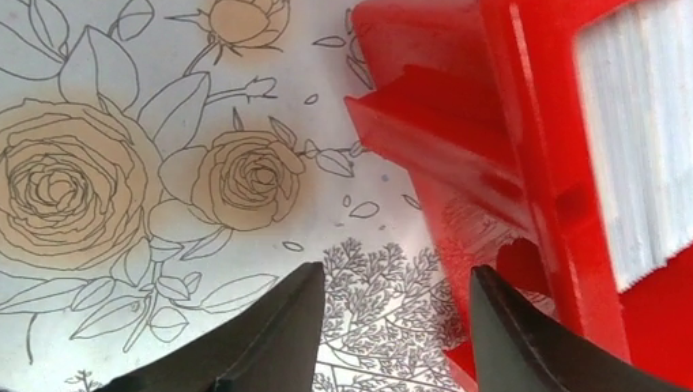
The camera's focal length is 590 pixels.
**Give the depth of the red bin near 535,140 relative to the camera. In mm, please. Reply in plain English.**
Approximately 80 millimetres.

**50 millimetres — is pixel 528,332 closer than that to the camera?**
no

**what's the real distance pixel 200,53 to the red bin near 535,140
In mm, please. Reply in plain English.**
Close to 84 millimetres.

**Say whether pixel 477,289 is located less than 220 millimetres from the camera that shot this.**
yes

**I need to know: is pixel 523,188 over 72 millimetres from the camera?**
yes

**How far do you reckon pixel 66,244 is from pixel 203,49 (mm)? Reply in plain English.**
They're about 53 millimetres apart.

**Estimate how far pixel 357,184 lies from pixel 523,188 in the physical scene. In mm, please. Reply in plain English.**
I'd say 74 millimetres.

